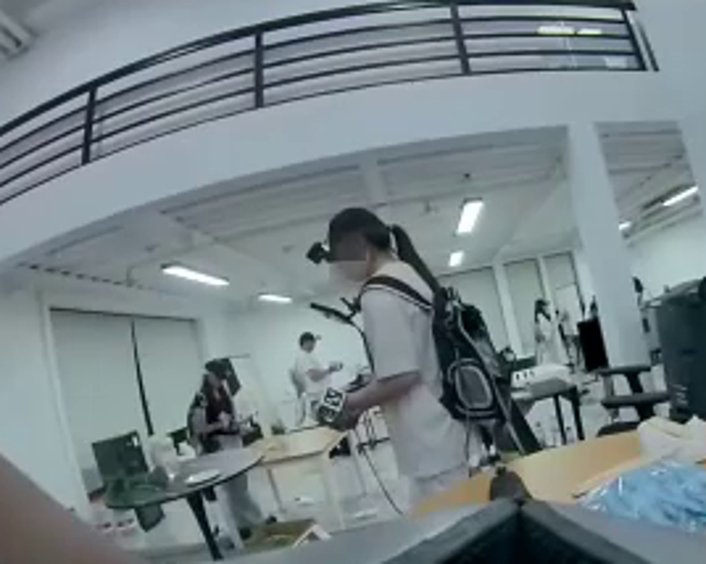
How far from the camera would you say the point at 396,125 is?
2.562m

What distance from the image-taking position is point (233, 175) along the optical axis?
270.5 cm

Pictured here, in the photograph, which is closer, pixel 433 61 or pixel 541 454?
pixel 541 454

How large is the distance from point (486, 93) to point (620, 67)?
123.3 centimetres

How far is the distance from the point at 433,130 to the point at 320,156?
740mm

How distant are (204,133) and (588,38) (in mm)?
2998

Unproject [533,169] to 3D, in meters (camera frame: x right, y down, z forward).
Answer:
(1.737, -1.178, 3.660)

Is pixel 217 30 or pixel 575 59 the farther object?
pixel 217 30

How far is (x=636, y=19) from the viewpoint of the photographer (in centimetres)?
250.9

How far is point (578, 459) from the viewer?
726mm

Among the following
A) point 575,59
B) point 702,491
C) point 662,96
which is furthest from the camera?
point 575,59

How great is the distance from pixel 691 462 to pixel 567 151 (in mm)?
2487

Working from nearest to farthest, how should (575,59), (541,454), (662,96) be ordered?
(541,454) → (662,96) → (575,59)

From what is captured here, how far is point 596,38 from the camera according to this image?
2582 mm

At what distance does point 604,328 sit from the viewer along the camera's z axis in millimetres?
2263

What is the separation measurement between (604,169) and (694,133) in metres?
0.760

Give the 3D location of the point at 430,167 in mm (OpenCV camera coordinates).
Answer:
(641, -1024, 3472)

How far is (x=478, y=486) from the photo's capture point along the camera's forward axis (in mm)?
798

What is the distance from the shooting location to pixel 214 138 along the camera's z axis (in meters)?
2.758

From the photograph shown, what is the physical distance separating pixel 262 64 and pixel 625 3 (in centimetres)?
306.8

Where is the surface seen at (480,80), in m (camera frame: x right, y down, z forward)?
(0.781, -1.411, 2.508)

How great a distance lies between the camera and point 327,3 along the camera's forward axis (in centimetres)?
309.3
